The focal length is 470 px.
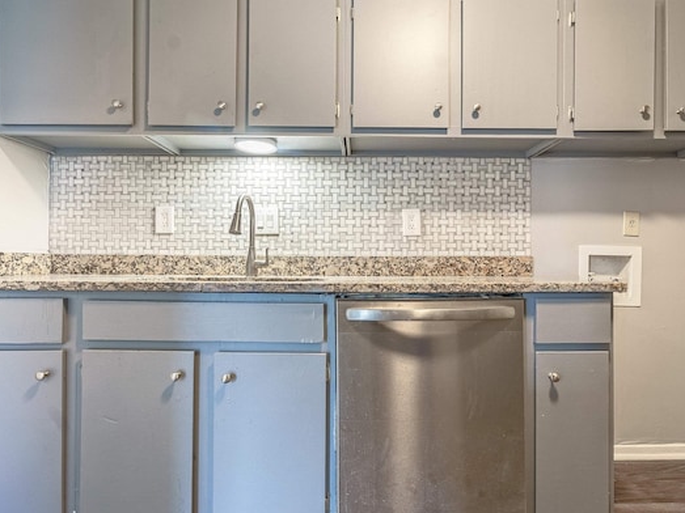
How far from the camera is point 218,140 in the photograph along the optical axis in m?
1.81

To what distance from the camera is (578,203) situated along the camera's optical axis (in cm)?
198

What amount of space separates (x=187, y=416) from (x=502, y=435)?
908mm

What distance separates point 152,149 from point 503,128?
1.40 meters

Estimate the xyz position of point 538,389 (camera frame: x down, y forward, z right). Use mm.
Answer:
(392, 1358, 581)

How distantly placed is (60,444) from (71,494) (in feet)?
0.51

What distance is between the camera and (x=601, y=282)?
135 centimetres

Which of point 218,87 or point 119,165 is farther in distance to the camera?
point 119,165

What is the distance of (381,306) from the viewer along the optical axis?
134 centimetres

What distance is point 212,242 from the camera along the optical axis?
1.99 m

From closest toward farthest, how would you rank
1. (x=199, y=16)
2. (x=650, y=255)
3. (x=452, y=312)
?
(x=452, y=312)
(x=199, y=16)
(x=650, y=255)

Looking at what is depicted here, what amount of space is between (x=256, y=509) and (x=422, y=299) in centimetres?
78

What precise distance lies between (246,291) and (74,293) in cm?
50

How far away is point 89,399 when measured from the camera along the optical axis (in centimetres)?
138

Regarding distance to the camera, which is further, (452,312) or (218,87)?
(218,87)

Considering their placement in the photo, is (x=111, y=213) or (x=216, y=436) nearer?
(x=216, y=436)

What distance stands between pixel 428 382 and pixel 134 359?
0.85 m

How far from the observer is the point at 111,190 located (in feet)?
6.57

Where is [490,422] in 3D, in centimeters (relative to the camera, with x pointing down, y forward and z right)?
(48, 133, 43)

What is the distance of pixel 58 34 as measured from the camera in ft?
5.54

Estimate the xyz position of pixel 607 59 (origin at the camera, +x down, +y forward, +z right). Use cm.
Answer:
(-70, 163, 94)

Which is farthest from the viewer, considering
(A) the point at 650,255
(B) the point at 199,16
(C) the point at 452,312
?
(A) the point at 650,255

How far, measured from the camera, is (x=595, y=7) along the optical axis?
1.63 metres
